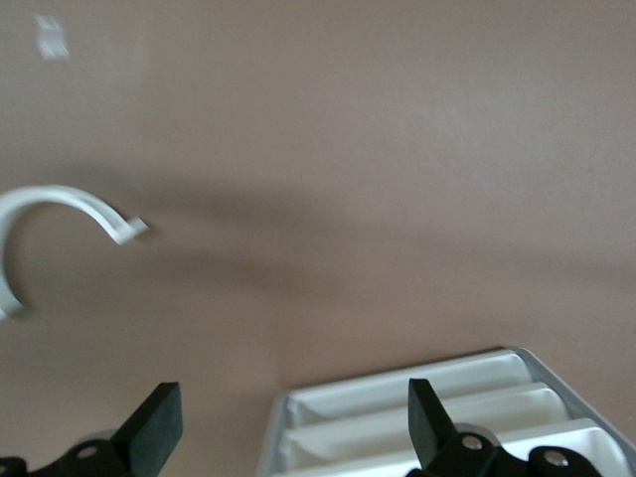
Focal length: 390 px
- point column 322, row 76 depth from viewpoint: 37.2 cm.
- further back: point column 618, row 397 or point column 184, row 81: Point column 618, row 397.
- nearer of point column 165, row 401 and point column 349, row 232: Point column 165, row 401.
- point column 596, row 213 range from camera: 40.0 cm.
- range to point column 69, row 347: 43.5 cm.
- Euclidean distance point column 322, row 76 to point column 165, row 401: 32.7 cm.
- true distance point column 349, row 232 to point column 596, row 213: 26.0 cm.
